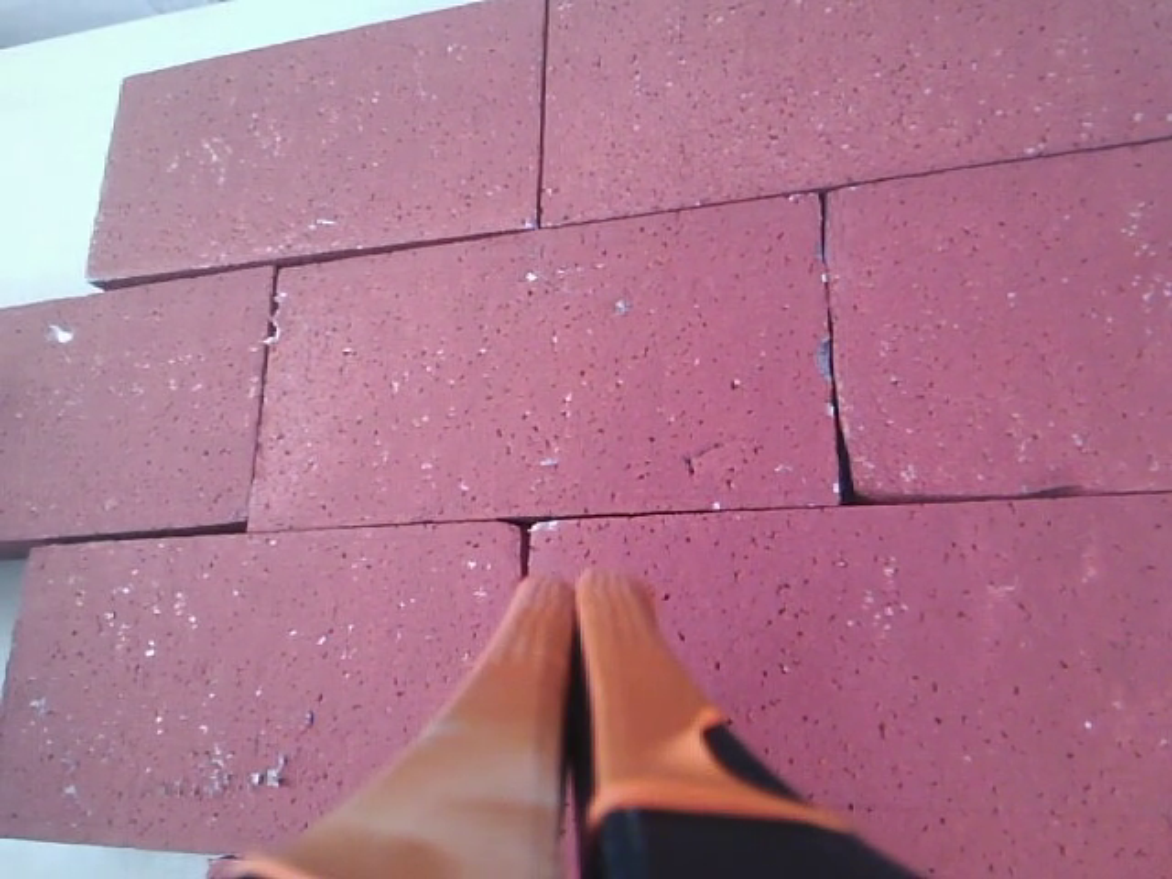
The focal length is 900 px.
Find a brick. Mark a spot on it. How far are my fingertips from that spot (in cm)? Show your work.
Where the fingertips would meet: at (579, 640), depth ≈ 12.0 cm
Brick: at (945, 669), depth ≈ 28.0 cm
Ahead = object depth - fingertip depth = 28.0 - 12.0 = 16.0 cm
Right of the fingertips ≈ 11.2 cm
Down from the fingertips ≈ 5.1 cm
Straight-line distance = √(ahead² + right² + down²) = √(16.0² + 11.2² + 5.1²) = 20.2 cm
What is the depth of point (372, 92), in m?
0.420
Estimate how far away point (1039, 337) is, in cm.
29.9
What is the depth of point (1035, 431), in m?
0.292
